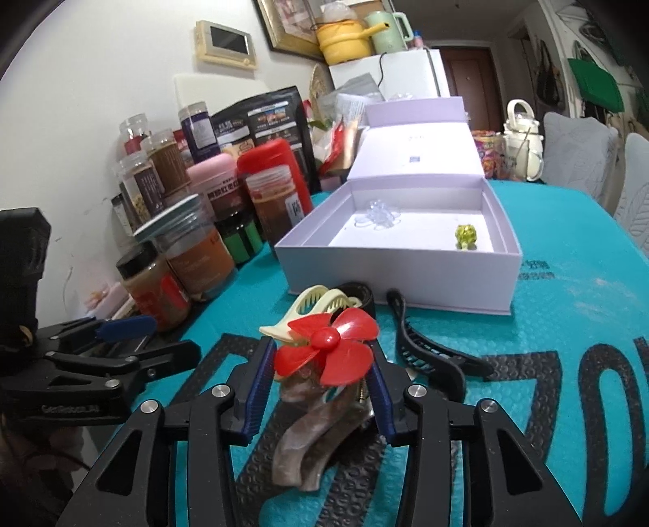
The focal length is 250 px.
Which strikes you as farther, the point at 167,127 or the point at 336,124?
the point at 336,124

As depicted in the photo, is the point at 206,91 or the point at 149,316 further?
the point at 206,91

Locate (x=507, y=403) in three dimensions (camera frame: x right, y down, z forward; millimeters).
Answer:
(120, 81, 110)

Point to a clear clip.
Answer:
(377, 217)

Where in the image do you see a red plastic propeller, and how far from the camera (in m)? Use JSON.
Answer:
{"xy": [329, 349], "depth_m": 0.108}

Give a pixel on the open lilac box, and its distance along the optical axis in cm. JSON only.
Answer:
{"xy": [406, 280], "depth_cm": 19.6}

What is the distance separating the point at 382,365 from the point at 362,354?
0.01 meters

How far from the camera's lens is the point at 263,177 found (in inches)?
10.97

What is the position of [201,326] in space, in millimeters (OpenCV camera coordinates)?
(-136, 59, 264)

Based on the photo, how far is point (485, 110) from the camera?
7.931ft

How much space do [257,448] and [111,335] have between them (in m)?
0.15

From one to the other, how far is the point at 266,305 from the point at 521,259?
0.798 ft

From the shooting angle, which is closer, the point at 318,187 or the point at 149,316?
the point at 149,316

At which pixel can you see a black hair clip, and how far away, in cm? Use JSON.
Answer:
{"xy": [422, 349], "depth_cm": 14.5}

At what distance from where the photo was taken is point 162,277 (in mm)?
259

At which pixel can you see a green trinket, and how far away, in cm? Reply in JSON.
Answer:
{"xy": [465, 236], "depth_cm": 23.9}

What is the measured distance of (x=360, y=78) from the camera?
0.53 metres

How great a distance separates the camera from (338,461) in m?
0.12

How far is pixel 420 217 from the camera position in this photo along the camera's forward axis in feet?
1.11

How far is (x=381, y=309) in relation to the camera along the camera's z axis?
215mm

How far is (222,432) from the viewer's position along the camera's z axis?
0.06 metres

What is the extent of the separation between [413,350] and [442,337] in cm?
4.1
